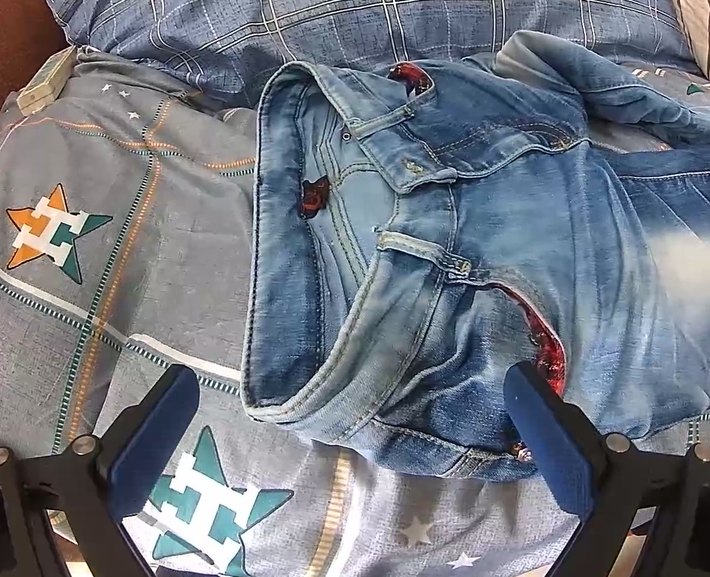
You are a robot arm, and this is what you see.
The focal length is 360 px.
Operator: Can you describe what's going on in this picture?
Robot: A pair of faded blue jeans lies on a grey star-patterned bed cover near blue plaid fabric, with two dark gripper fingers with blue pads reaching in from the bottom.
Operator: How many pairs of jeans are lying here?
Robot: Just one pair.
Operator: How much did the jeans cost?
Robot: The photo doesn't show what the jeans cost, so I can't tell.
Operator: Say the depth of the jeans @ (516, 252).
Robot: 172 mm
